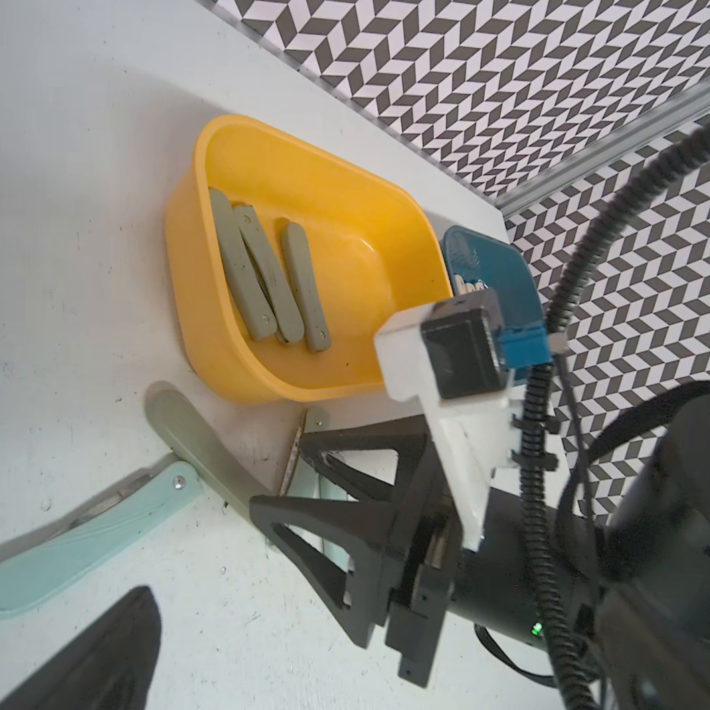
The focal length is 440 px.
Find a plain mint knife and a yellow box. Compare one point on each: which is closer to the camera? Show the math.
Plain mint knife: at (24, 580), depth ≈ 18.6 cm
Yellow box: at (373, 243), depth ≈ 45.0 cm
Depths: 18.6 < 45.0
Answer: plain mint knife
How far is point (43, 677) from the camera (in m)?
0.066
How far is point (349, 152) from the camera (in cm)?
48.8
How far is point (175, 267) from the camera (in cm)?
27.1
